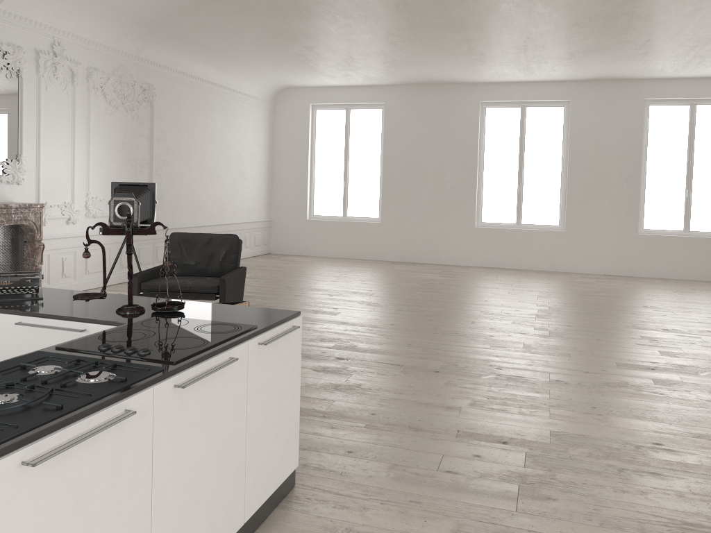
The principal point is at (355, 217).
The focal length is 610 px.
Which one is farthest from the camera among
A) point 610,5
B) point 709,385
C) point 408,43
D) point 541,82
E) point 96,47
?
point 541,82

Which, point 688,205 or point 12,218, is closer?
point 12,218

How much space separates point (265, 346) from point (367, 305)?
17.9ft

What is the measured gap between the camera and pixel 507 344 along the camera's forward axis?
6.16 metres

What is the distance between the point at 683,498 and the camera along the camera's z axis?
308cm

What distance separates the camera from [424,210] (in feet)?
43.2

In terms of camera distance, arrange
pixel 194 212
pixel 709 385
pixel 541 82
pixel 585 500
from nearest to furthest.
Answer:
pixel 585 500 < pixel 709 385 < pixel 194 212 < pixel 541 82

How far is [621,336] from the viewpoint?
6.69 metres

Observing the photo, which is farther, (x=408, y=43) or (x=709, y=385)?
(x=408, y=43)

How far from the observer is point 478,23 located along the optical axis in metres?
8.34

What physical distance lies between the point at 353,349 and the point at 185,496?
3.75m

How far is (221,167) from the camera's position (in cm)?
1200

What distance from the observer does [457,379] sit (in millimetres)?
4936

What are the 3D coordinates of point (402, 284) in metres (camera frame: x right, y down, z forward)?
(0.77, 1.09, 10.04)

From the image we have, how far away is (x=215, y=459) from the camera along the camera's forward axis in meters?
2.29

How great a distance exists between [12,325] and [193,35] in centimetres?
738

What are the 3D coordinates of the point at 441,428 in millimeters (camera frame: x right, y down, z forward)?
(545, 1343, 3903)

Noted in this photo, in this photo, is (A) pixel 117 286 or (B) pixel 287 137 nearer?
(A) pixel 117 286

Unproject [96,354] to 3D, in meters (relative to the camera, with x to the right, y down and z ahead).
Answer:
(-0.91, 0.49, 2.17)

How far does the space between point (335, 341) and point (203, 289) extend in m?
1.43

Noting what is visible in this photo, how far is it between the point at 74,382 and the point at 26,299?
1537 millimetres

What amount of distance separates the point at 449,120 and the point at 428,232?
94.9 inches

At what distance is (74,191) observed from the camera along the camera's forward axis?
827 centimetres
